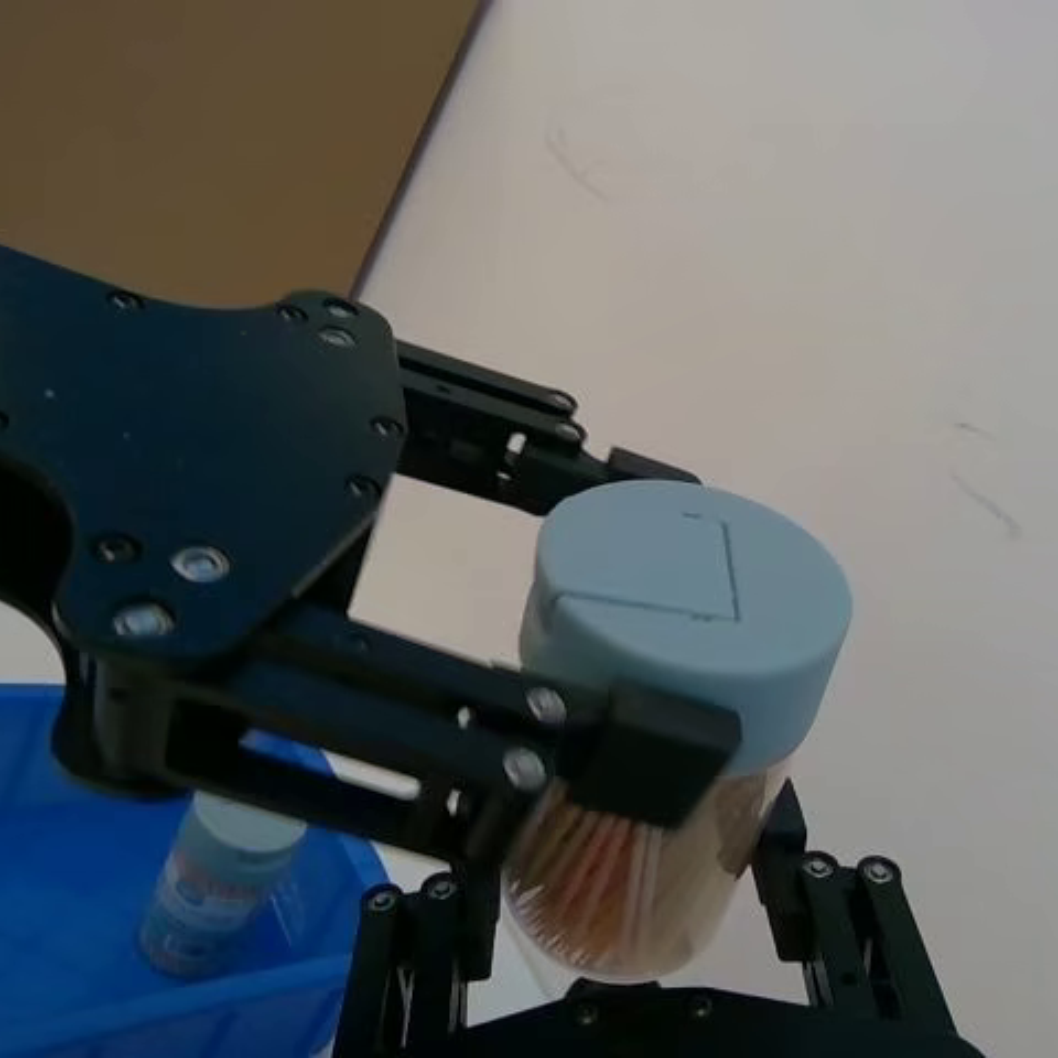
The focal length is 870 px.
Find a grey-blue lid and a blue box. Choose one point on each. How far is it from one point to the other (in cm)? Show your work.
Grey-blue lid: at (675, 585), depth ≈ 13.0 cm
Blue box: at (27, 869), depth ≈ 39.2 cm
Gap in the image plane ≈ 31.0 cm
Depth gap = 39.2 - 13.0 = 26.2 cm
Straight-line distance = sqrt(gap in the image plane^2 + depth gap^2) = sqrt(31.0^2 + 26.2^2) = 40.6 cm
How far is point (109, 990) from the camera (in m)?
0.366
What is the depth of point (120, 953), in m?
0.381
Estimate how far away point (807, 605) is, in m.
0.133
